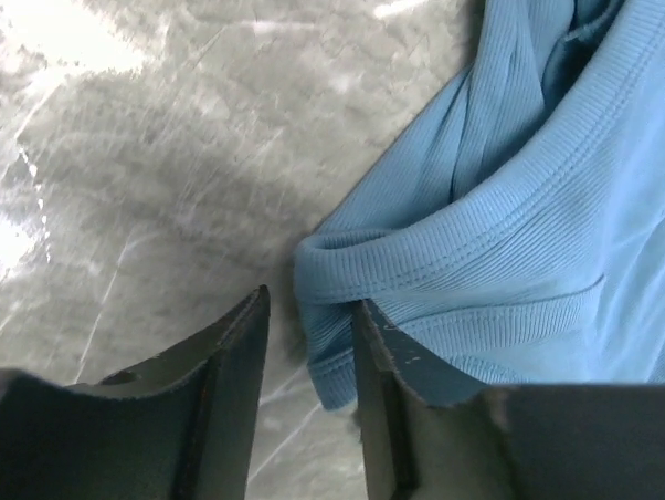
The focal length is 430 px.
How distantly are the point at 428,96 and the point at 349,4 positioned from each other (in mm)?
44

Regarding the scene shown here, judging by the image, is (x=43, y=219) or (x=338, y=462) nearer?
(x=43, y=219)

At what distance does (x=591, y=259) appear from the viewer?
15.0cm

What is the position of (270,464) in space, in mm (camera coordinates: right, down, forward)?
(-26, 87, 175)

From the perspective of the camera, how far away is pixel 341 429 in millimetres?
189

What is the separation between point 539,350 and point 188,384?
137 millimetres

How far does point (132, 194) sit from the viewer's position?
0.125 meters

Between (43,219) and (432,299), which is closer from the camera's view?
(43,219)

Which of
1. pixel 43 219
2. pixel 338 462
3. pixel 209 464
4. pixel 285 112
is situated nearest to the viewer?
pixel 209 464

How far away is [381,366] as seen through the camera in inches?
3.30

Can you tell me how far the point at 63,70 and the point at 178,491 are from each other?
0.343 feet

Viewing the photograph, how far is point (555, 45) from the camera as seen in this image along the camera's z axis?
0.526ft

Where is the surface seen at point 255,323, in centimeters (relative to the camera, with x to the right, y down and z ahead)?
(-2.1, 2.0, 12.0)

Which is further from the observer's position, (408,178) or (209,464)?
(408,178)

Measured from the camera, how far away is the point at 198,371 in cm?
7.9

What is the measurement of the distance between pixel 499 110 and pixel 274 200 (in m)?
0.088

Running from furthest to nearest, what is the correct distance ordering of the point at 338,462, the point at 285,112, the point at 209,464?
the point at 338,462
the point at 285,112
the point at 209,464

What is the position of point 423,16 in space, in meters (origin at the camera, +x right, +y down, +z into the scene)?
(0.032, -0.083, 0.153)

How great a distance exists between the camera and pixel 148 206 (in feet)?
0.419

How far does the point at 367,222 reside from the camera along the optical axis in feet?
0.510

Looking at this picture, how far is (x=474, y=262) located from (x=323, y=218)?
0.178 ft

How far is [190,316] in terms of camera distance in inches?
5.63

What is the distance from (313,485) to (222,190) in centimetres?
13.6
